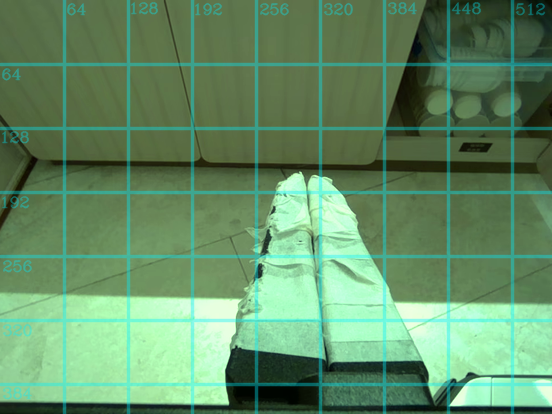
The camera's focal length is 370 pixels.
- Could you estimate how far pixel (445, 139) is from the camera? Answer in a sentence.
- From the lens, pixel (445, 139) is about 89.3 cm away.
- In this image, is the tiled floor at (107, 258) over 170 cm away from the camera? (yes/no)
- No
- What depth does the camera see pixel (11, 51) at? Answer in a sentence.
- As far as I can tell, pixel (11, 51) is 68.6 cm from the camera.
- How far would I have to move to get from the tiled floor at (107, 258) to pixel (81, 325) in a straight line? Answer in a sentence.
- As the crow flies, the tiled floor at (107, 258) to pixel (81, 325) is 15.1 cm.
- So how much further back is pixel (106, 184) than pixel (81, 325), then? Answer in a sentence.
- Pixel (106, 184) sits deeper in the scene than pixel (81, 325), by 21.7 cm.
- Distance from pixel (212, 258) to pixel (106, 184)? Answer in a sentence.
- The direct distance between pixel (106, 184) and pixel (212, 258) works out to 36.3 cm.
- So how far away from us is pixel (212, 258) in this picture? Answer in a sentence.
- As far as I can tell, pixel (212, 258) is 83.5 cm from the camera.
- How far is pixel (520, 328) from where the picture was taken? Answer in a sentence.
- The z-distance from the camera to pixel (520, 328) is 73.7 cm.
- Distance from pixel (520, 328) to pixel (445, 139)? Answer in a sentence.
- The distance from pixel (445, 139) to pixel (520, 328) is 44.1 cm.
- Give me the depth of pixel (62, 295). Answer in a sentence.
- The z-distance from the camera to pixel (62, 295) is 77.7 cm.
